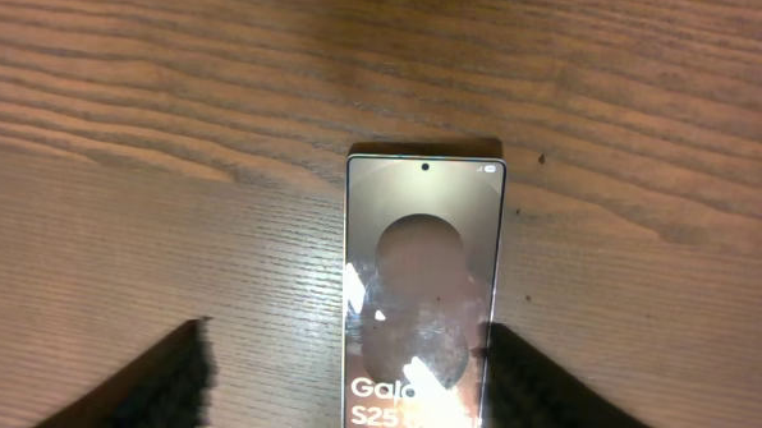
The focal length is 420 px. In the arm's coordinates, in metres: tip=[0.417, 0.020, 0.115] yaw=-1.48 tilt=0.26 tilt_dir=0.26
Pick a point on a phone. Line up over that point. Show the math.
Phone: at (422, 199)
Spot straight below the gripper: (364, 218)
Offset right in the picture ~ 0.029 m
Offset up in the picture ~ 0.010 m
Picture right, in the arm's axes = (cos(yaw), sin(yaw)) = (cos(-1.48), sin(-1.48)) = (0.091, -0.996)
Picture up, in the arm's axes = (-sin(yaw), cos(yaw)) = (0.996, 0.091)
Move = offset right * picture right + offset up * picture up = 0.029 * (0.091, -0.996) + 0.010 * (0.996, 0.091) = (0.013, -0.028) m
Goal = tip + move = (0.417, 0.020) + (0.013, -0.028) = (0.430, -0.008) m
Length of the move = sqrt(0.013**2 + (-0.028)**2) = 0.031 m
Already lined up (within 0.02 m)? 0.031 >= 0.02, so no
